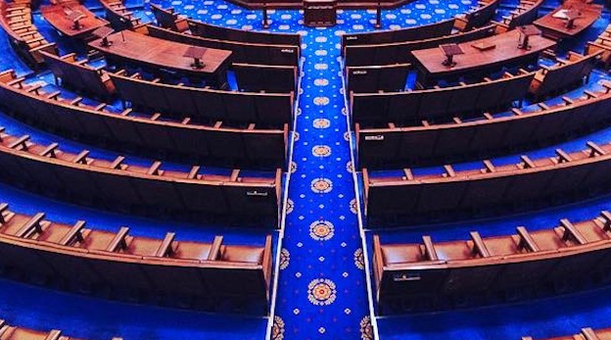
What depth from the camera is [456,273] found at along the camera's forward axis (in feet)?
11.8

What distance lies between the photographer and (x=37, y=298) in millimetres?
4278

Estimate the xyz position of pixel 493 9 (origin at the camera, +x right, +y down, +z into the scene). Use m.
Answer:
(4.36, -3.73, 10.07)

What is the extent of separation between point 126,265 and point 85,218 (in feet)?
5.91

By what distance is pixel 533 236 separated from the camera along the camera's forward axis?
13.3ft

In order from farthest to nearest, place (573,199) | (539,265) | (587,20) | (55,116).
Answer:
(587,20) > (55,116) > (573,199) > (539,265)

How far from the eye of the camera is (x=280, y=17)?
37.8ft

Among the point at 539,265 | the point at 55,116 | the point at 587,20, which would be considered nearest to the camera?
the point at 539,265

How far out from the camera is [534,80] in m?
6.90

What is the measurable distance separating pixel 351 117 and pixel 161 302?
3.51 metres

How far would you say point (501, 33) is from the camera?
27.9ft

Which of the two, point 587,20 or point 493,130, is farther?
point 587,20

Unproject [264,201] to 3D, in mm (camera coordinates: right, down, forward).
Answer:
(-410, 316, 4638)

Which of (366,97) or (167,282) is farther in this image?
(366,97)

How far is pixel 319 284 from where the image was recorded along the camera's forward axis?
14.4 feet

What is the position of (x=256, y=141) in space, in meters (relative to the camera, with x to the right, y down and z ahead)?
(-0.59, -0.35, 5.40)

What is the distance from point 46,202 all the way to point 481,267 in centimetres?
479

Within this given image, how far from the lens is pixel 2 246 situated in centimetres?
387

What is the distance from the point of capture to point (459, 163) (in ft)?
19.3

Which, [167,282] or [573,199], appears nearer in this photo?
[167,282]

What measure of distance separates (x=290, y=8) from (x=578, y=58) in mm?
7275

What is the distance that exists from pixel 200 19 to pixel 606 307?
10.9 metres

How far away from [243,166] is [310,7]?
613 cm
